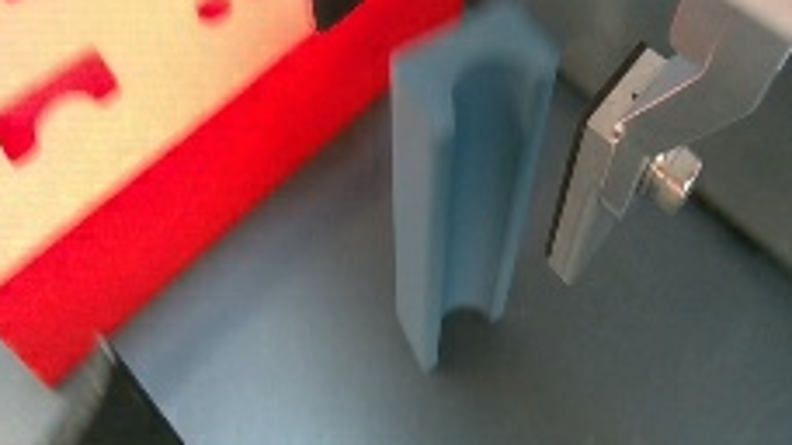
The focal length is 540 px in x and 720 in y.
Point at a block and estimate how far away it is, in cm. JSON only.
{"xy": [470, 102], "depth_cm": 14.7}
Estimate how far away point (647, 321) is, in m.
0.217
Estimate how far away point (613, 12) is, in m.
0.255
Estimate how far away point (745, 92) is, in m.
0.088
